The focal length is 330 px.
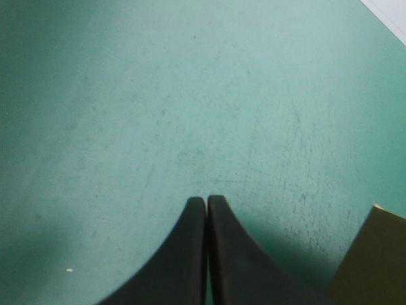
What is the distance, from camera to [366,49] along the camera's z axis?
0.467m

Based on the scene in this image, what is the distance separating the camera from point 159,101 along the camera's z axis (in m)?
0.266

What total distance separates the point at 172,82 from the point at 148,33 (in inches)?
1.80

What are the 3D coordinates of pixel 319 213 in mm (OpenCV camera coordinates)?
(117, 61, 342)

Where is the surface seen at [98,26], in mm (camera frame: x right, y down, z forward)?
(-80, -96, 250)

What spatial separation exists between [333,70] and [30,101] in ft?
1.123

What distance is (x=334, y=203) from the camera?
1.175 feet

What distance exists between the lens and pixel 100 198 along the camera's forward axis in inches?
8.92

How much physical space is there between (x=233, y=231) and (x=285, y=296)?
3.0 cm

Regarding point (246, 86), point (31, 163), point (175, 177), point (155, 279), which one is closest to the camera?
point (155, 279)

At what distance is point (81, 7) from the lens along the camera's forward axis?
0.245 m

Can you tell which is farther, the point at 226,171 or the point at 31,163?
the point at 226,171

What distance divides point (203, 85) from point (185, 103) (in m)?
0.028

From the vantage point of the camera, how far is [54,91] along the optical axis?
0.223m

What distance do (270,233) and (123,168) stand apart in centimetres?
14.6

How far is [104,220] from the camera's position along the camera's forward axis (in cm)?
22.5

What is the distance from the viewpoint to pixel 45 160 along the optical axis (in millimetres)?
212

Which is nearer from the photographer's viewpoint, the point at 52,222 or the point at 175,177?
the point at 52,222

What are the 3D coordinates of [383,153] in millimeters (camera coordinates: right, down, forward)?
(232, 0, 433)

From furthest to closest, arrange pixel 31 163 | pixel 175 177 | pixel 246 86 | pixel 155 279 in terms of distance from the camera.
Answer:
pixel 246 86, pixel 175 177, pixel 31 163, pixel 155 279

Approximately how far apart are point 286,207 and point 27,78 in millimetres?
241

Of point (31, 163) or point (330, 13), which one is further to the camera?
point (330, 13)

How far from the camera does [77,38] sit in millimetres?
239
